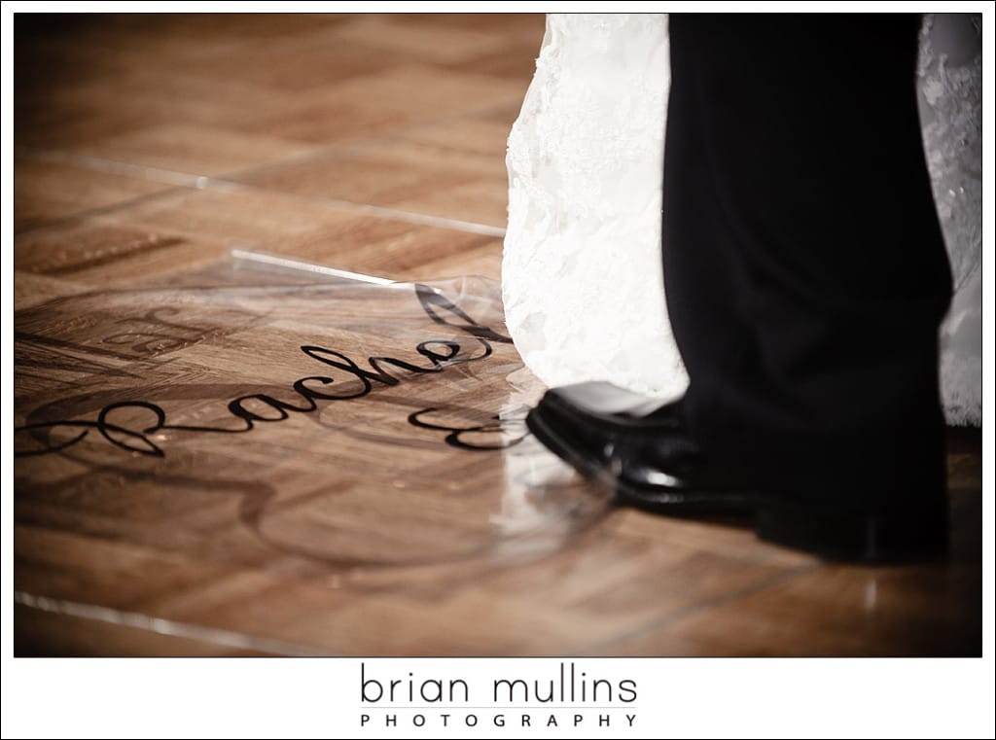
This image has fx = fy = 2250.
(1) Camera distance of the shoe sole seen at 777,512 in meters?
Solution: 1.57 m, roughly.
(2) Guess the length of the black dress shoe seen at 712,490. (Unit: meters)
Solution: 0.31 m, roughly.
(3) Figure out the length of the shoe sole seen at 777,512. (Unit: meters)
Solution: Around 0.30 m, longest side.
